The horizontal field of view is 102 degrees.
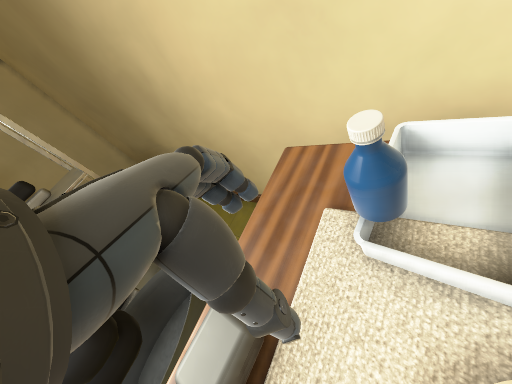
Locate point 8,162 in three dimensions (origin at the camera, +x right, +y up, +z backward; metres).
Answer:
(-1.772, 0.211, -1.474)

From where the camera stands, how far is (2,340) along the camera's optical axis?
0.03m

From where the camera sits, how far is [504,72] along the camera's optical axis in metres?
0.40

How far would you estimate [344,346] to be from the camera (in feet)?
0.76

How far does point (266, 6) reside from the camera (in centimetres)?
48.4

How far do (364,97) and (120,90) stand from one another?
1.16 metres

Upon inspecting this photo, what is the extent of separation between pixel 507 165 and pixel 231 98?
0.74 metres

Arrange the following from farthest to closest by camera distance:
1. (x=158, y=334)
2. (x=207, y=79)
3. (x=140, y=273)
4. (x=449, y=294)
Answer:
(x=158, y=334)
(x=207, y=79)
(x=449, y=294)
(x=140, y=273)

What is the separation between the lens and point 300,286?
0.958ft

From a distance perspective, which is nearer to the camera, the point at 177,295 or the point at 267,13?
the point at 267,13

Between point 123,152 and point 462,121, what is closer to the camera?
point 462,121

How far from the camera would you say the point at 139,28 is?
2.279 feet

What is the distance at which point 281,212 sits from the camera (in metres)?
0.41

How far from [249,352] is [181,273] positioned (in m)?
0.25

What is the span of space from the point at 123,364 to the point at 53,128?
181.2 cm

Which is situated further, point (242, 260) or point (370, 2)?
point (370, 2)

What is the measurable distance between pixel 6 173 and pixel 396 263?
2.31m

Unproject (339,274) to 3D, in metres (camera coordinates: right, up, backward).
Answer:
(0.112, -0.111, -0.276)

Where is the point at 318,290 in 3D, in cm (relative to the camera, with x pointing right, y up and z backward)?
(8.4, -13.3, -27.7)

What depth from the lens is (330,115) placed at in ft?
2.15

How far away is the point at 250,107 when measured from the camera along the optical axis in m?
0.78

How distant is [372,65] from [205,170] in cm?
56.1

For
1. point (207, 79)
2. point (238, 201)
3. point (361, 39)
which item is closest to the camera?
point (238, 201)
